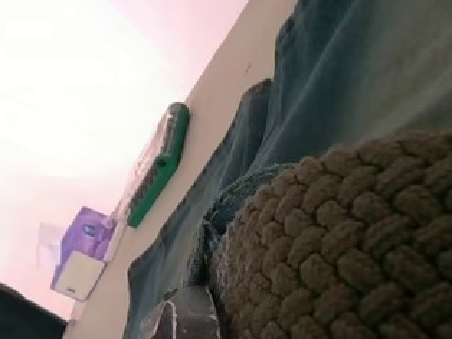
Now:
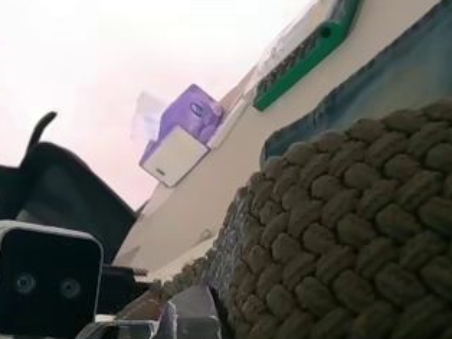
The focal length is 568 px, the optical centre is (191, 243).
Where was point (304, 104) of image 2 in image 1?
[152, 233]
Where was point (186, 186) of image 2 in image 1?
[95, 298]
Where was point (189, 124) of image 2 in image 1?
[84, 246]
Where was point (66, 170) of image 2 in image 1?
out of view
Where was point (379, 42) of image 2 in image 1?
[193, 175]
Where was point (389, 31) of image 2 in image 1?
[198, 165]
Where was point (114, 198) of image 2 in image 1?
[44, 313]
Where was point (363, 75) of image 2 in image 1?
[182, 209]
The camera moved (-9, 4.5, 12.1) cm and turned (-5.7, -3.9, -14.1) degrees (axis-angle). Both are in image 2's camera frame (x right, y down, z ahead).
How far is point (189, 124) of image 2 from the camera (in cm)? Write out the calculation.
In image 1: (84, 246)
Lens distortion: small
With the camera's turn undone = (84, 246) rotated by (5.7, 3.9, 14.1) degrees = (132, 169)
Disparity in x = 132 − 189 = -57 px
Pixels from centre = 132 − 191 = -59 px
Depth = (focal length × move right − pixels from centre × move ahead) / disparity = (568 × (-9) − (-59) × 12.1) / (-57) = (-5112 − (-713.9)) / (-57) = -4398.1 / (-57) = 77.2 cm
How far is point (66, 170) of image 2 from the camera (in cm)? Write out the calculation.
In image 1: out of view, so can't triangulate
Depth by eye ≈ 104.7 cm
